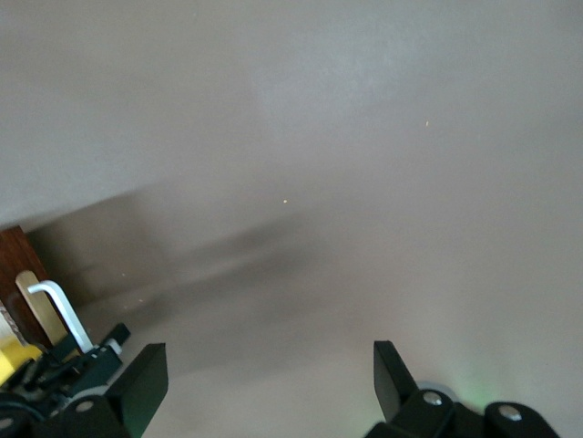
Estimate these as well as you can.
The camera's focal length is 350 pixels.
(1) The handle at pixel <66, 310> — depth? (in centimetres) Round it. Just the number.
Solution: 46
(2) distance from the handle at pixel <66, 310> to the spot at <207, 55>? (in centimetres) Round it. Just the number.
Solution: 40
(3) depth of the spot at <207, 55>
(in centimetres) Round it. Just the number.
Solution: 51
